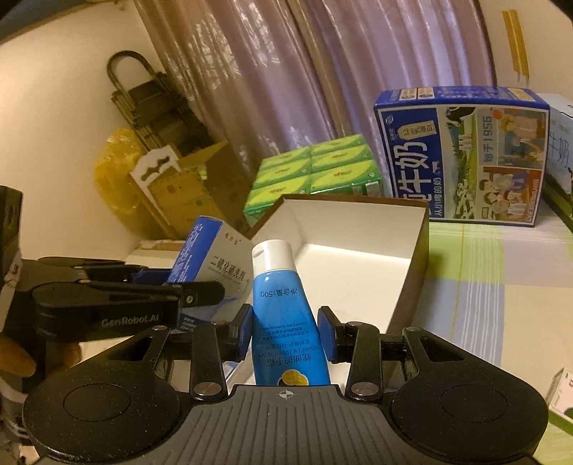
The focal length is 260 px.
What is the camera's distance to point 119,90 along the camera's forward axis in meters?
1.255

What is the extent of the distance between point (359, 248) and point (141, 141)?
1.482 metres

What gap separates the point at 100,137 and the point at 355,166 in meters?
1.531

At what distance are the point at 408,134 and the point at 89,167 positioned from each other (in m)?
1.598

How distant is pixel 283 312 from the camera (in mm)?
135

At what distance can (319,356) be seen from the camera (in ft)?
0.406

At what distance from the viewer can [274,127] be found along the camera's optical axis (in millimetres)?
1551

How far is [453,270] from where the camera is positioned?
35.7cm

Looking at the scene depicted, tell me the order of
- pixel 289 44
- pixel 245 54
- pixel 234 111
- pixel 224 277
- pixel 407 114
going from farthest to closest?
pixel 234 111 > pixel 245 54 > pixel 289 44 > pixel 407 114 > pixel 224 277

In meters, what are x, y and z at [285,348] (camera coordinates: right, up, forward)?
(-0.001, -0.049, 0.124)

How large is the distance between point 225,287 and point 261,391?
157 millimetres

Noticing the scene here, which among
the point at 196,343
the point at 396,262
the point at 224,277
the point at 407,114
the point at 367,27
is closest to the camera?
the point at 196,343

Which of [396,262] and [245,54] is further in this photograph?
[245,54]

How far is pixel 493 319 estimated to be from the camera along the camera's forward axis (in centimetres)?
27.3

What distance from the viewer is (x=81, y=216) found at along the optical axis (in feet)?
3.929

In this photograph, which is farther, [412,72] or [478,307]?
[412,72]

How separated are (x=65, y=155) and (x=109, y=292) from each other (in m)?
1.571

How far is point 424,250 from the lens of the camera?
32.9 cm

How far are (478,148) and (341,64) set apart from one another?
1.084 meters

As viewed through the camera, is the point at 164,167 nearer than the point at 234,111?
Yes

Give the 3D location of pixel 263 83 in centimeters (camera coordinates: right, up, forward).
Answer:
(-13.1, 94.2, 134.2)

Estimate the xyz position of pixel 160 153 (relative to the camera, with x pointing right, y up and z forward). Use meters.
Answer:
(-0.717, 0.535, 1.346)

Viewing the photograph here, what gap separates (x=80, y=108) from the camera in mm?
1072
